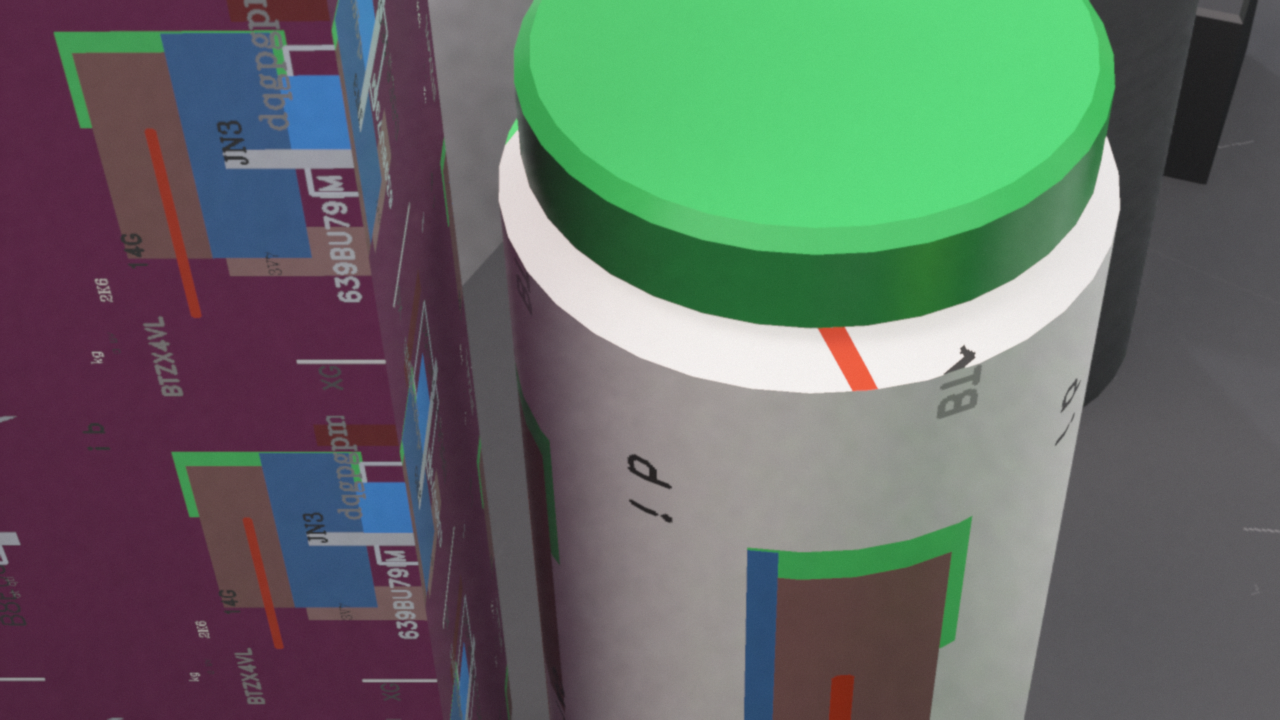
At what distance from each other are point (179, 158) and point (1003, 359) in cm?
9.5

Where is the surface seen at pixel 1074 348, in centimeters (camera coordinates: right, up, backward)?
(5.2, 0.1, -24.6)

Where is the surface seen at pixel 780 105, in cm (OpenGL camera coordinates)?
(1.6, 2.9, -23.2)

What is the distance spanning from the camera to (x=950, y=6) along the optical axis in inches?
9.61

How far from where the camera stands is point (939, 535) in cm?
25.1

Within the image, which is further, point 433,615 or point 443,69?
point 443,69

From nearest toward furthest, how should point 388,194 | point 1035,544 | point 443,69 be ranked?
point 388,194
point 1035,544
point 443,69

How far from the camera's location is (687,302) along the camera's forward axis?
0.745 feet

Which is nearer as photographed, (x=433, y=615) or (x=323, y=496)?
(x=323, y=496)

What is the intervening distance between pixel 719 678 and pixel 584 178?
0.077 m

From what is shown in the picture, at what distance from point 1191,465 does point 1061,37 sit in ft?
0.564

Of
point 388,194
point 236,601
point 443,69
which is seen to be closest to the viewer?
point 388,194

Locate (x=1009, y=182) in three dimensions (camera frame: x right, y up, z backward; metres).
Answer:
(0.040, 0.019, -0.222)

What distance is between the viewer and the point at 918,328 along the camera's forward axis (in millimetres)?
229

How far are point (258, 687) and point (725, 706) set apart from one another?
61 millimetres

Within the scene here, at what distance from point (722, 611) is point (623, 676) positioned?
0.028m

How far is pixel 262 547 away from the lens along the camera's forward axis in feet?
0.784

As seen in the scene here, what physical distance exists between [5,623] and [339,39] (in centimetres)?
10.0

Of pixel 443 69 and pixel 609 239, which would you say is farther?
pixel 443 69

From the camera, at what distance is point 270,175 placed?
19.8cm

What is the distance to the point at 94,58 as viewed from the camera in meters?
0.189

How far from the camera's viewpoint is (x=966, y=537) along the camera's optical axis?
0.833 ft

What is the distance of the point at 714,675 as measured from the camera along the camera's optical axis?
0.884 ft
